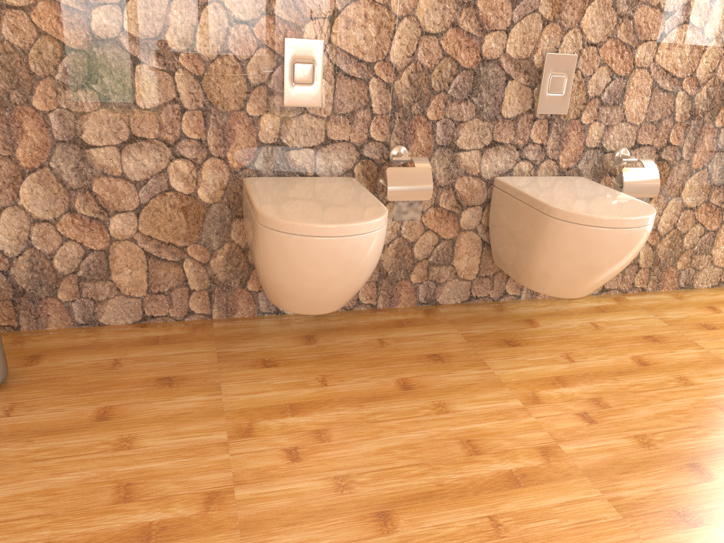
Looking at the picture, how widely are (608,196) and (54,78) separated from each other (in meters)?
1.71

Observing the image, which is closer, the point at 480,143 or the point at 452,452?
the point at 452,452

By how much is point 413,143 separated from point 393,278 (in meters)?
0.49

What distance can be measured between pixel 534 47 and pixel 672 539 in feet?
4.98

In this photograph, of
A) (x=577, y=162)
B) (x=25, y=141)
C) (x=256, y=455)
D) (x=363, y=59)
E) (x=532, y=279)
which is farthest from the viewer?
(x=577, y=162)

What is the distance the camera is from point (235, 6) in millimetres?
1799

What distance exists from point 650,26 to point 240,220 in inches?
61.4

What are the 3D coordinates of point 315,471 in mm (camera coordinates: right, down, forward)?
(-109, 474, 1481)

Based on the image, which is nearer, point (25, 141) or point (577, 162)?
point (25, 141)

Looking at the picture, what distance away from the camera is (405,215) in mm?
2044

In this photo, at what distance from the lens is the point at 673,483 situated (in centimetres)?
152

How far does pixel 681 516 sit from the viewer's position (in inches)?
55.9

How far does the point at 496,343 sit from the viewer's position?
7.03 ft

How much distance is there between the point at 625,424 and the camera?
5.72ft

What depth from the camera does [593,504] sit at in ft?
4.72

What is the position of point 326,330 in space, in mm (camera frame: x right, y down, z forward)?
(-123, 203, 2155)

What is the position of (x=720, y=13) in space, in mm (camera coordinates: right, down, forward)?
(1273, -919, 2230)

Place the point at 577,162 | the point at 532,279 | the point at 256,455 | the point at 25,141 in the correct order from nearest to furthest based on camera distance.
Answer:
1. the point at 256,455
2. the point at 25,141
3. the point at 532,279
4. the point at 577,162

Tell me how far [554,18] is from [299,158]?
96 centimetres

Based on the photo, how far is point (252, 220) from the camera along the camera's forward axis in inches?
68.9

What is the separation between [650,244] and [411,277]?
102 cm

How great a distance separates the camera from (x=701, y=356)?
7.06 ft

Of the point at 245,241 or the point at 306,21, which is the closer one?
the point at 306,21
